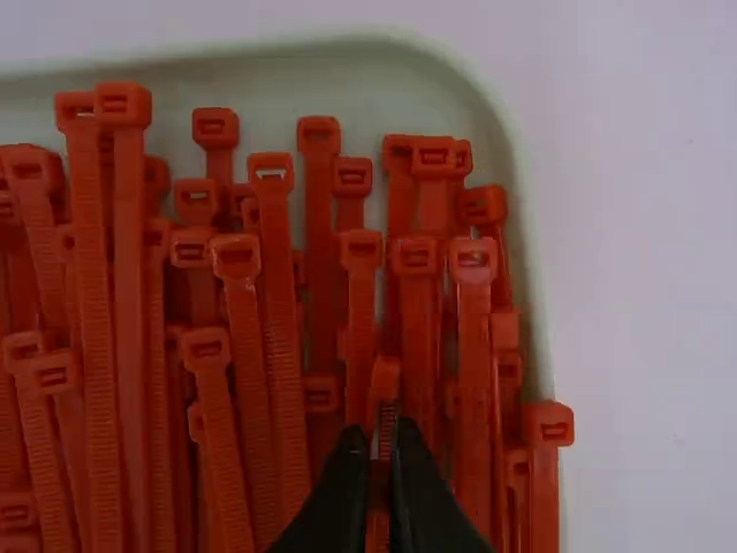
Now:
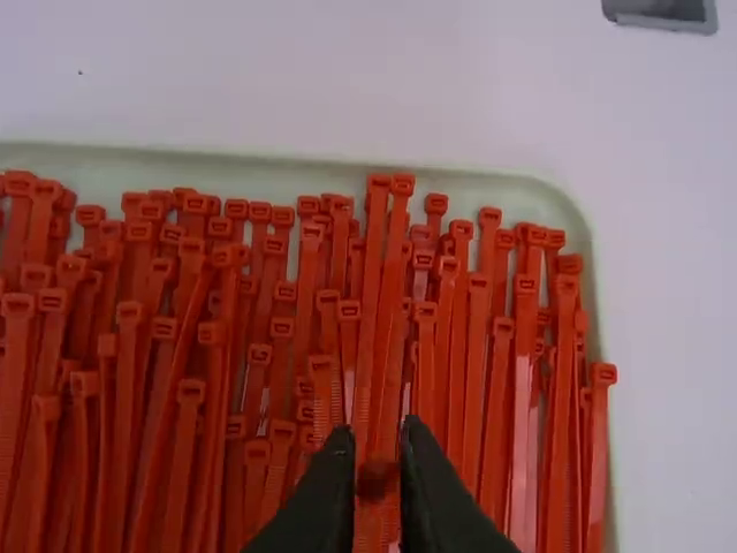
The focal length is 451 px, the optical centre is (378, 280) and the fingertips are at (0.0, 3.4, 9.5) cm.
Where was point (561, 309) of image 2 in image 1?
[462, 311]
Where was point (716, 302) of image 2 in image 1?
out of view
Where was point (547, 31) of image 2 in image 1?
out of view
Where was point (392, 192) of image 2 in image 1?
[104, 125]
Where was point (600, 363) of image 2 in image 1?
[542, 409]
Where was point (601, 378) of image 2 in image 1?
[545, 438]
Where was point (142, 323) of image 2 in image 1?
out of view
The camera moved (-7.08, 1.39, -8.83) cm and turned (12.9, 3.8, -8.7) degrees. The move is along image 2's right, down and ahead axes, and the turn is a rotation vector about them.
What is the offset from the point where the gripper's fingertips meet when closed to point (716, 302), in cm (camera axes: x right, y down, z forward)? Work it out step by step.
Match in image 1: out of view, so can't triangulate
Depth ≈ 20.8 cm
Right of the camera ≈ 15.8 cm
Down from the camera ≈ 1.0 cm
Offset = (right, down, depth) - fingertips = (15.8, 1.0, 20.8) - (0.0, 3.4, 9.5) = (15.8, -2.4, 11.3) cm
Would closing now pinch that exact spot? no
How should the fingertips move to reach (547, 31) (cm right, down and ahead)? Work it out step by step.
Match in image 1: out of view, so can't triangulate
Depth ≈ 23.0 cm
Right of the camera ≈ 8.7 cm
Down from the camera ≈ -12.9 cm
Offset = (right, down, depth) - fingertips = (8.7, -12.9, 23.0) - (0.0, 3.4, 9.5) = (8.7, -16.3, 13.5) cm
Would closing now pinch that exact spot? no
